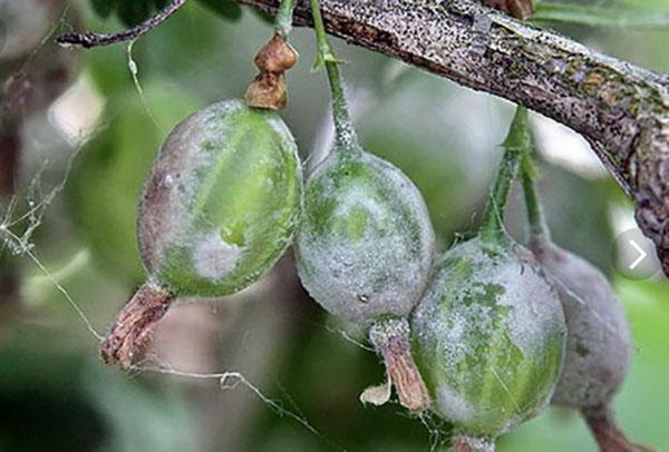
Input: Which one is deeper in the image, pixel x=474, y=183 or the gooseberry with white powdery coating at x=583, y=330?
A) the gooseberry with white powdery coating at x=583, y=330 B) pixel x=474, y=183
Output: B) pixel x=474, y=183
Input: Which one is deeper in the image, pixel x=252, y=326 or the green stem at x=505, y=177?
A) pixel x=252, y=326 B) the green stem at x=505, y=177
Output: A) pixel x=252, y=326
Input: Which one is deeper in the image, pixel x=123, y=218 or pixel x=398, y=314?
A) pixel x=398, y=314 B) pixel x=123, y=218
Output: B) pixel x=123, y=218
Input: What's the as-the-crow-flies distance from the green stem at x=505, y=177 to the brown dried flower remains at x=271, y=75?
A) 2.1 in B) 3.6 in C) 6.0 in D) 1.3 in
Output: D) 1.3 in
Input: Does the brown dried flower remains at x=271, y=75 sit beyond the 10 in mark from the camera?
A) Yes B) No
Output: B) No
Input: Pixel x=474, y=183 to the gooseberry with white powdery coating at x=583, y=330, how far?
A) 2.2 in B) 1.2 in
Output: A) 2.2 in
